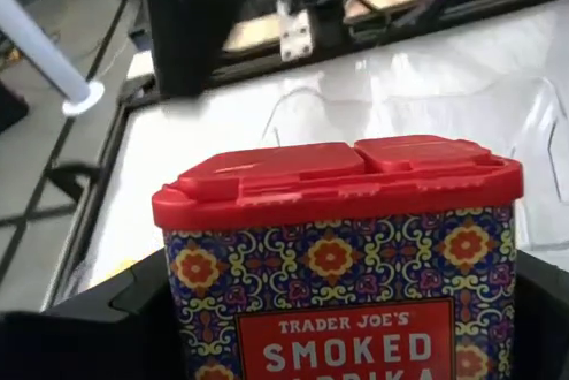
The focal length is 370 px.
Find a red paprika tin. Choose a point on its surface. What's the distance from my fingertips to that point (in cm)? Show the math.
Where the fingertips would meet: at (335, 241), depth ~ 11.0 cm
Red paprika tin: at (340, 252), depth ~ 6.1 cm
Forward = object depth - fingertip depth = 6.1 - 11.0 = -4.9 cm
Right of the fingertips ~ -0.4 cm
Down from the fingertips ~ -0.6 cm
Straight-line distance = sqrt(forward**2 + right**2 + down**2) = sqrt((-4.9)**2 + (-0.4)**2 + (-0.6)**2) = 5.0 cm
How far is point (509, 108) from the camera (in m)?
0.432
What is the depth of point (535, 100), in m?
0.430
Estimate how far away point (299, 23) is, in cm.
61.7
